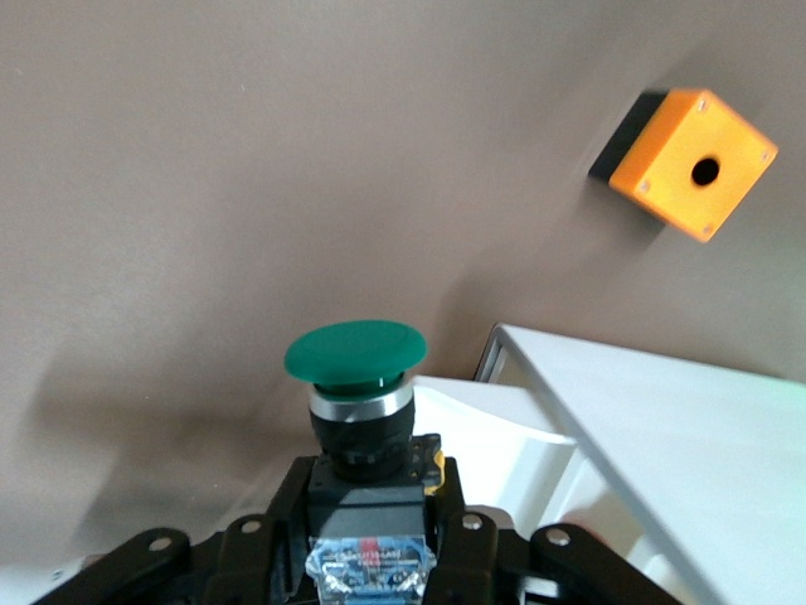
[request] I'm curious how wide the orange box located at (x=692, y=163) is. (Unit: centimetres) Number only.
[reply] 10.1
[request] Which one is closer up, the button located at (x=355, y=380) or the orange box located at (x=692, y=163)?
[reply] button
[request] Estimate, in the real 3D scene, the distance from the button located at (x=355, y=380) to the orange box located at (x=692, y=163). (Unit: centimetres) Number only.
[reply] 30.2
